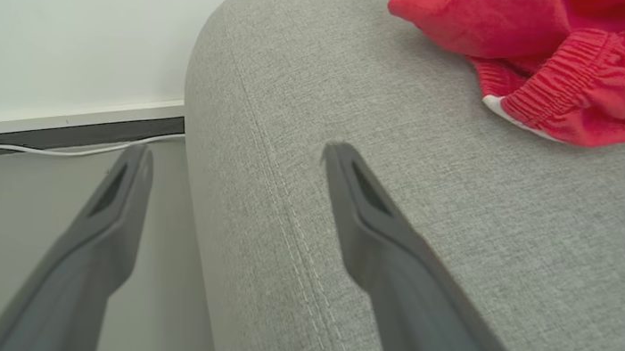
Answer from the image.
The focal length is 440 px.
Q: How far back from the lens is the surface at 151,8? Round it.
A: 50 centimetres
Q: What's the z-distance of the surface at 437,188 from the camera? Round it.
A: 20 centimetres
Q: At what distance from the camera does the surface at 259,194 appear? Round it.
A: 23 centimetres
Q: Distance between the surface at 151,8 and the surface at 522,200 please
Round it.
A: 46 centimetres
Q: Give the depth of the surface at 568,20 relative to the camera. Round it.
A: 21 centimetres
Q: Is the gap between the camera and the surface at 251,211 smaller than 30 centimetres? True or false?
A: True
